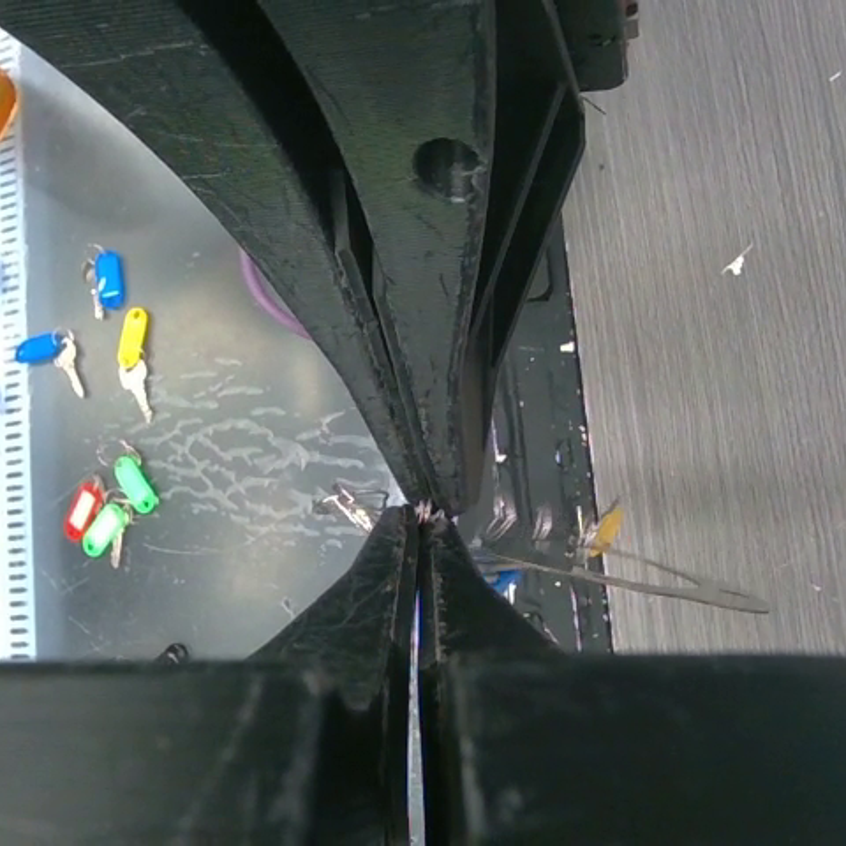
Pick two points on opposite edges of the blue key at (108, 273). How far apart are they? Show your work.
Physical size ~ 4.9 cm
Opposite edges: (105, 251), (113, 308)
Size in the image = sqrt((113 - 105)**2 + (308 - 251)**2) = 58 px
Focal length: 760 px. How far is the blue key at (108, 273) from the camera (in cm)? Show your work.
Distance = focal length * physical size / size in the image = 760 * 4.9 / 58 = 64.2 cm
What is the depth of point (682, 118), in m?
0.468
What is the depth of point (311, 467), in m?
0.539
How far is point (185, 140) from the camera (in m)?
0.089
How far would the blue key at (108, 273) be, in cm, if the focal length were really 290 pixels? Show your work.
Distance = focal length * physical size / size in the image = 290 * 4.9 / 58 = 24.5 cm
